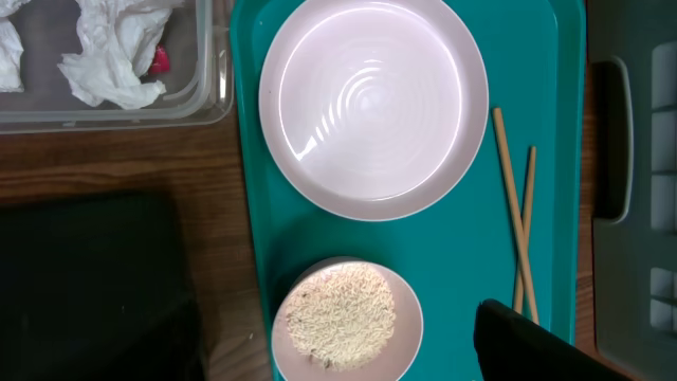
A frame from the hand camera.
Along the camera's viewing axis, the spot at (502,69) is 307 mm out.
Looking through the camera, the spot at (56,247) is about 256 mm away.
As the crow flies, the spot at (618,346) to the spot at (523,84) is 289 mm.
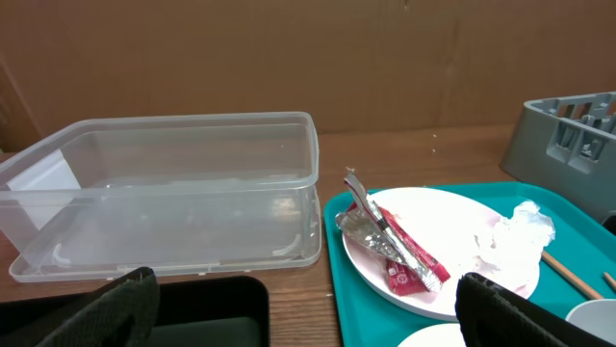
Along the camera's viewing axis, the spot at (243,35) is 519 mm out.
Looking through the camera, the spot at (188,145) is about 432 mm away.
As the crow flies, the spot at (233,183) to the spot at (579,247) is 370 mm.
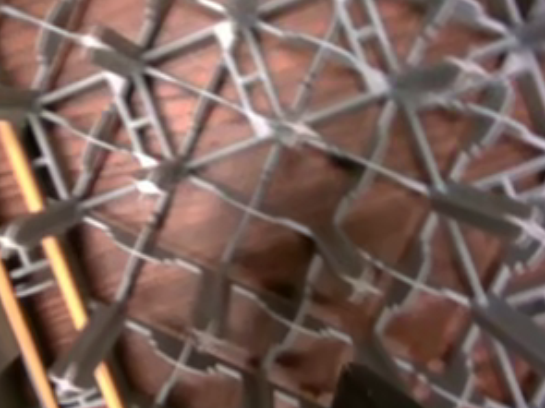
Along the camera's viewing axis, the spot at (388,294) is 281 mm out.
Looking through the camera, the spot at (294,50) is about 269 mm away.
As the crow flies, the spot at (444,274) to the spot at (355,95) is 88 mm.
